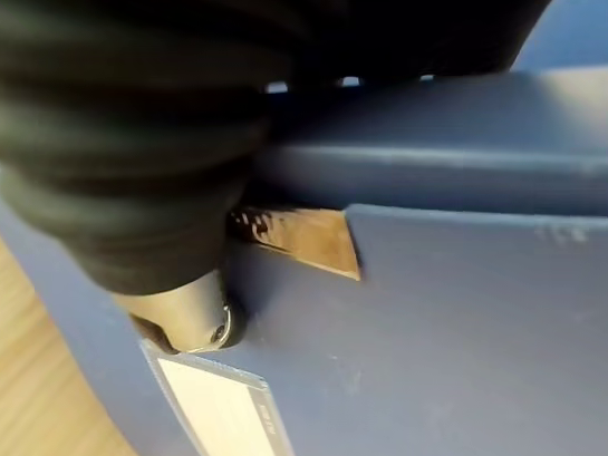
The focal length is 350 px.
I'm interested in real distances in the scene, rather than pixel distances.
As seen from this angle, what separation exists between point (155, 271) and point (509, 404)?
0.257 feet

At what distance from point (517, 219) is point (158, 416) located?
0.170 metres

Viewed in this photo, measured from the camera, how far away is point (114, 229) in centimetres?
6.8

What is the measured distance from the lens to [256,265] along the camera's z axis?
84 millimetres

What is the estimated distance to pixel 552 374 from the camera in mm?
61

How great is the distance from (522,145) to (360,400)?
71 millimetres

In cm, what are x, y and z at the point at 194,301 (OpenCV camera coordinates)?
(-2.6, 1.8, 8.2)

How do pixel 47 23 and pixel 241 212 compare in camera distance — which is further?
pixel 241 212

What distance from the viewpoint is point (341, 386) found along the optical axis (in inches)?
3.59

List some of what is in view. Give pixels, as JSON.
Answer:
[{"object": "blue folder", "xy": [498, 337]}]

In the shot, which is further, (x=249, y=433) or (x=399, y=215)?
(x=249, y=433)

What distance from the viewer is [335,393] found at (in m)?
0.094

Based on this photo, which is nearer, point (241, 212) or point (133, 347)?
point (241, 212)

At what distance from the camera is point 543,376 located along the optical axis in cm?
6.2

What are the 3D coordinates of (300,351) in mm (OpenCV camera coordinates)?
(-1, 34, 92)

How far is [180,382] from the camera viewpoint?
0.132 meters

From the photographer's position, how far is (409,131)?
0.064 meters
